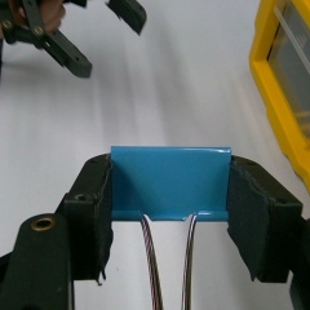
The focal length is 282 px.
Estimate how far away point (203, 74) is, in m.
0.36
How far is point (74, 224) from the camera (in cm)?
6.3
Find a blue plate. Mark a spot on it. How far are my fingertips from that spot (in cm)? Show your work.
Where the fingertips would meet: at (164, 171), depth ≈ 11.2 cm
Blue plate: at (168, 181), depth ≈ 8.8 cm
Forward = object depth − fingertip depth = 8.8 − 11.2 = -2.4 cm
Right of the fingertips ≈ -0.1 cm
Down from the fingertips ≈ 0.2 cm
Straight-line distance = √(forward² + right² + down²) = √((-2.4)² + (-0.1)² + 0.2²) = 2.4 cm
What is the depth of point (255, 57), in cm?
32.2
